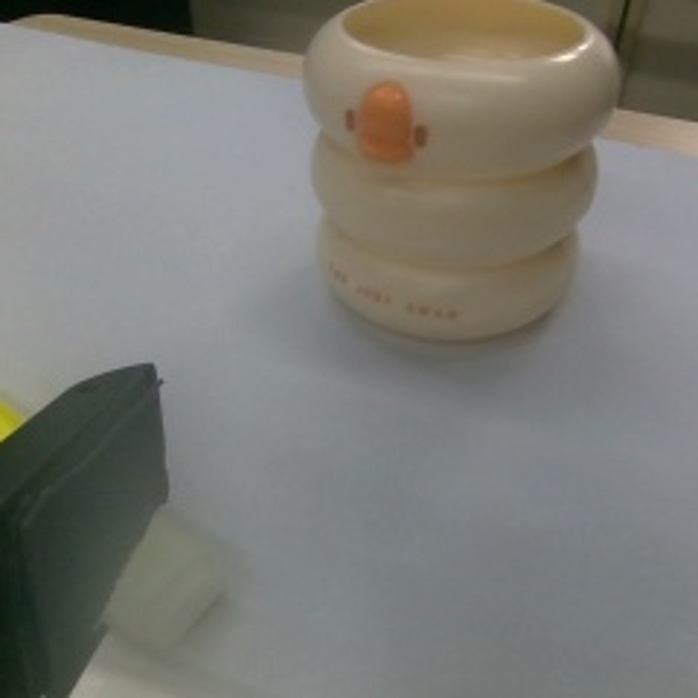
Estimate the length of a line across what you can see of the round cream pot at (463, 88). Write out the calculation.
Physical size ≈ 9.7 cm
Edge pixels: (306, 90), (618, 90)
Apparent size = 618 − 306 = 312 px
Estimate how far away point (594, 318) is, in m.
0.24
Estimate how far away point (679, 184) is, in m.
0.33
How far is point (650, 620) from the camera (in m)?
0.16
